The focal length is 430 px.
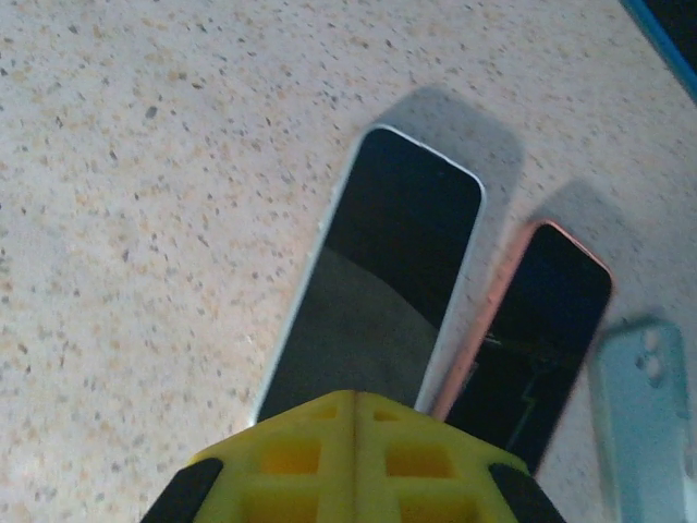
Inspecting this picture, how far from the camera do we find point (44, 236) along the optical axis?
0.500 feet

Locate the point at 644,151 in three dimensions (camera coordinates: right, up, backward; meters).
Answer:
(0.195, 0.072, -0.277)

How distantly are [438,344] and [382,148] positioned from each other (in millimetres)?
95

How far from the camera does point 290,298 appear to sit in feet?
0.610

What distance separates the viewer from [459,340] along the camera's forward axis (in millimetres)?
219

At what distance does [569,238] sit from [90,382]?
0.783 feet

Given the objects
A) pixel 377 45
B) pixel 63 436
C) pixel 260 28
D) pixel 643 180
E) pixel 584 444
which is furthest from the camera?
pixel 643 180

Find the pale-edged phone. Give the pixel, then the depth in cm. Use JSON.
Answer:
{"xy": [375, 293], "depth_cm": 19.0}

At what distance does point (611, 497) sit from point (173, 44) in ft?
1.114

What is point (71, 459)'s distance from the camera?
0.506 ft

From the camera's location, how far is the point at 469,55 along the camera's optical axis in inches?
8.89

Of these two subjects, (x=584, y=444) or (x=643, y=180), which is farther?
(x=643, y=180)

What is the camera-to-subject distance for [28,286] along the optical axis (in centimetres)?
15.0

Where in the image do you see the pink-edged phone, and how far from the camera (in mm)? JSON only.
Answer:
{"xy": [534, 339], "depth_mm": 224}

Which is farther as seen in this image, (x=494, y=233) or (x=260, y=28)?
(x=494, y=233)

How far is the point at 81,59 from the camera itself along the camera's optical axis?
15.8 cm

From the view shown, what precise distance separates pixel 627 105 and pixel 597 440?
0.213 m

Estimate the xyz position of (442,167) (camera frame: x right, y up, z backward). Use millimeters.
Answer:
(45, 45, -203)

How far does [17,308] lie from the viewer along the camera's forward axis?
5.87 inches
